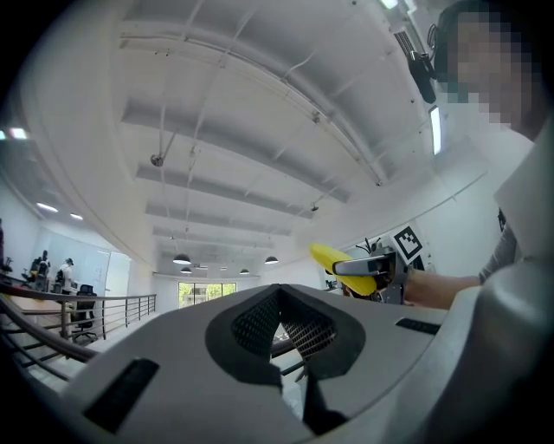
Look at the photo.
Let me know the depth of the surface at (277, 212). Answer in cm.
Approx. 450.6cm.
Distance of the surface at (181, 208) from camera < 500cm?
Yes.
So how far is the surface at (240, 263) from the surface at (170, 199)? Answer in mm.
Approx. 4188mm.
